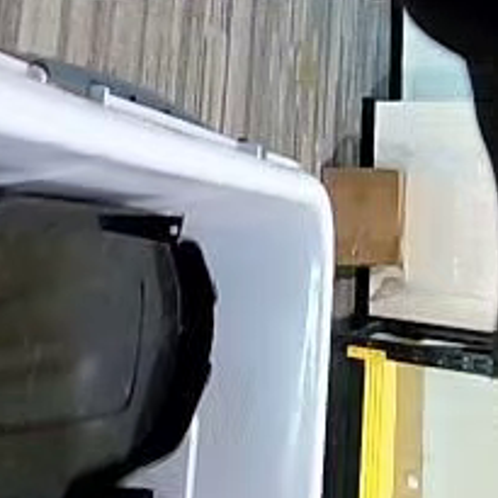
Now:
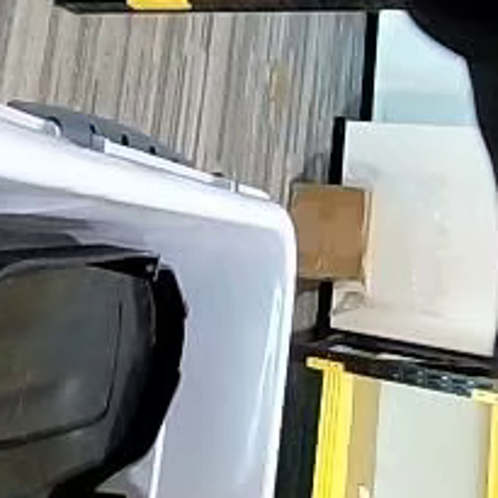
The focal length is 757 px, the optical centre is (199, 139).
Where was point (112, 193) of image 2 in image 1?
[118, 152]
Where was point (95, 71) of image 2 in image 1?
[112, 58]
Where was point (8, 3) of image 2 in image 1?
out of view
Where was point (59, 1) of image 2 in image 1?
out of view
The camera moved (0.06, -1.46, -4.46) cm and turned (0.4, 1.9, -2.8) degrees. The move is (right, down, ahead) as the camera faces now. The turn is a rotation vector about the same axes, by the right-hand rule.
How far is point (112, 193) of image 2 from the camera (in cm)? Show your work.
Same point in image 1: (118, 152)
Lens distortion: small
With the camera's turn undone = (118, 152) rotated by (-0.4, -1.9, 2.8) degrees = (92, 153)
Disparity in y = 153 - 193 = -40 px
Pixels from centre = 153 - 139 = 14 px
Depth = (focal length · move down - pixels from centre · move ahead) / disparity = (757 · (-1.46) - 14 · (-4.46)) / (-40) = (-1105.22 - (-62.44)) / (-40) = -1042.78 / (-40) = 26.1 cm
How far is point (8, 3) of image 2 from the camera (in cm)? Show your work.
Same point in image 1: out of view, so can't triangulate
Estimated depth ≈ 84.1 cm
